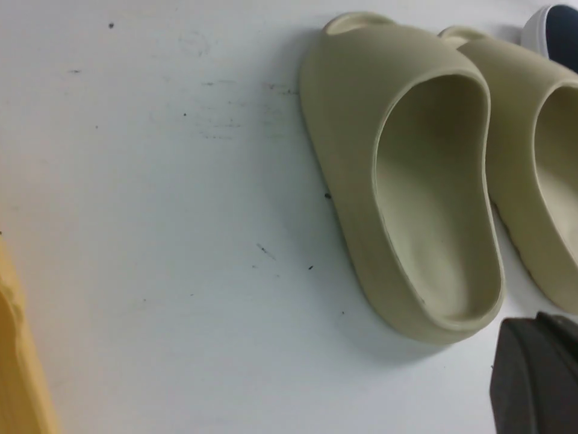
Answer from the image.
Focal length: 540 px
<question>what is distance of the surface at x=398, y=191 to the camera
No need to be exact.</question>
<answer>About 35 centimeters</answer>
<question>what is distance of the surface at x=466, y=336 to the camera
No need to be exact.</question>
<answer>About 30 centimeters</answer>
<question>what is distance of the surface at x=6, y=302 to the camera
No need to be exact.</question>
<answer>About 23 centimeters</answer>
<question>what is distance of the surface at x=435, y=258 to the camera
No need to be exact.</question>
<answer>About 34 centimeters</answer>
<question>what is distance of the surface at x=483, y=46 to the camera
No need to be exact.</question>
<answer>About 39 centimeters</answer>
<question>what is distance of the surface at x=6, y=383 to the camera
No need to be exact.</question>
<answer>About 23 centimeters</answer>
